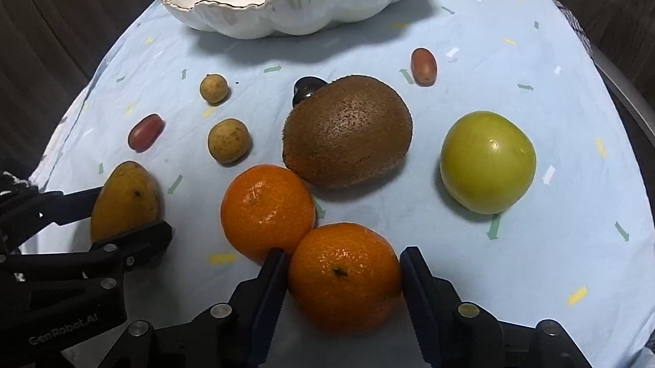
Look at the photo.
Swinging the camera right or left would put the light blue cloth @ 572,254 closer to the centre of view. Which is it?
a) left b) right
b) right
Between the light blue cloth @ 572,254 and the image centre, which has the larger pixel x-coordinate, the object or the centre?
a) the centre b) the object
b) the object
